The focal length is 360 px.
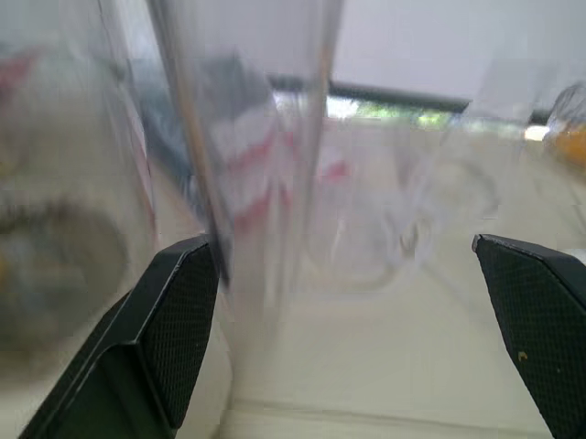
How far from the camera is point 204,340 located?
0.281 feet

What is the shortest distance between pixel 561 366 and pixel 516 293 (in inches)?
0.73

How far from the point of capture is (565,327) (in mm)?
66

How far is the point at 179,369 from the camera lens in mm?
70

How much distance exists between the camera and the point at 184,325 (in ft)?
0.242

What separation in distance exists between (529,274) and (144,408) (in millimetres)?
82

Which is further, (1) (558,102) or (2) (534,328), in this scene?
(1) (558,102)

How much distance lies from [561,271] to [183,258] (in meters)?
0.077

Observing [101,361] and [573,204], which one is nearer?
[101,361]

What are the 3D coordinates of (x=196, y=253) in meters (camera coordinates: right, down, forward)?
(-0.021, 0.008, 0.082)

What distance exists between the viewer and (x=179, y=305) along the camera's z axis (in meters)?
0.072

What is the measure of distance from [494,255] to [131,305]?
8.7 cm

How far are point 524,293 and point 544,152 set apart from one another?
45.4 centimetres

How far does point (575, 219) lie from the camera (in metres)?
0.395

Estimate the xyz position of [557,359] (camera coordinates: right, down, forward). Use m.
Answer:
(0.052, 0.027, 0.069)

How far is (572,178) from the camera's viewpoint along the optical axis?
421mm

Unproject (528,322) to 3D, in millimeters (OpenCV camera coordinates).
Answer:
(53, 23, 78)

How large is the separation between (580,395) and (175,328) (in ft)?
0.244

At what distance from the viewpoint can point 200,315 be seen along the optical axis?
8.3 centimetres

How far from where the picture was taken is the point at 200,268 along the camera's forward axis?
8.4cm
